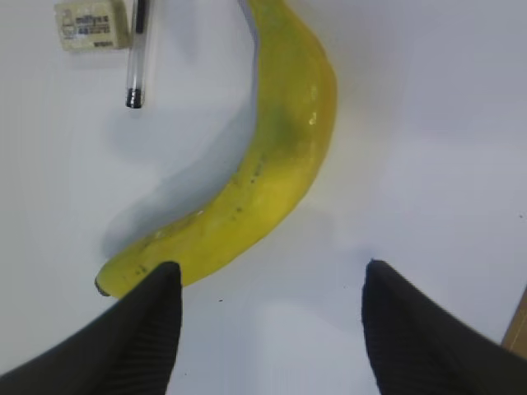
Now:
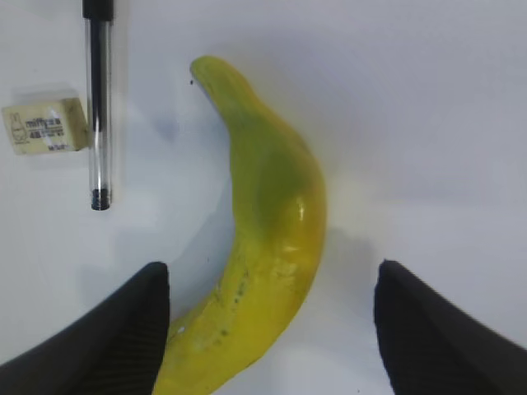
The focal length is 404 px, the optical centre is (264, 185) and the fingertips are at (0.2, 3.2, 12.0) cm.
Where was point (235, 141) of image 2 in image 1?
[264, 45]
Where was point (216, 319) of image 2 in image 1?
[232, 199]
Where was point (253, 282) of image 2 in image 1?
[268, 165]
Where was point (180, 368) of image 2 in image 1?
[198, 244]
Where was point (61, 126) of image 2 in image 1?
[108, 24]
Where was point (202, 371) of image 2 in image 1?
[218, 244]
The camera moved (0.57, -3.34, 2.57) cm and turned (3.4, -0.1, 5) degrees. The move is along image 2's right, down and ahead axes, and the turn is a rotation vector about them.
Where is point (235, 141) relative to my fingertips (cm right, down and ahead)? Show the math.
Same point in image 1: (264, 45)
Lens distortion: small
Corrected for the turn = (264, 45) rotated by (-3.4, 0.1, -5) degrees = (254, 72)
Parallax in y = 72 − 141 = -69 px
Pixels from centre = 72 − 185 = -113 px
Depth = (focal length × move down − pixels from centre × move ahead) / parallax = (404 × (-3.34) − (-113) × 2.57) / (-69) = (-1349.36 − (-290.41)) / (-69) = -1058.95 / (-69) = 15.3 cm
Right of the camera = (x − centre x) × depth / focal length = (235 − 264) × 15.3 / 404 = -1.1 cm
Down from the camera = (y − centre y) × depth / focal length = (141 − 185) × 15.3 / 404 = -1.7 cm
From the fingertips = (right, down, depth) − fingertips = (-1.1, -1.7, 15.3) − (0.2, 3.2, 12.0) = (-1.3, -4.9, 3.3) cm
Would the fingertips close on that exact spot? no
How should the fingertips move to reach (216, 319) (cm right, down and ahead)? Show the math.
Same point in image 1: (232, 199)
Lens distortion: small
Corrected for the turn = (232, 199) rotated by (-3.4, 0.1, -5) degrees = (235, 226)
Parallax in y = 226 − 319 = -93 px
Pixels from centre = 226 − 185 = 41 px
Depth = (focal length × move down − pixels from centre × move ahead) / parallax = (404 × (-3.34) − 41 × 2.57) / (-93) = (-1349.36 − 105.37) / (-93) = -1454.73 / (-93) = 15.6 cm
Right of the camera = (x − centre x) × depth / focal length = (216 − 264) × 15.6 / 404 = -1.9 cm
Down from the camera = (y − centre y) × depth / focal length = (319 − 185) × 15.6 / 404 = 5.2 cm
From the fingertips = (right, down, depth) − fingertips = (-1.9, 5.2, 15.6) − (0.2, 3.2, 12.0) = (-2.1, 2.0, 3.6) cm
Would the fingertips close on that exact spot? no
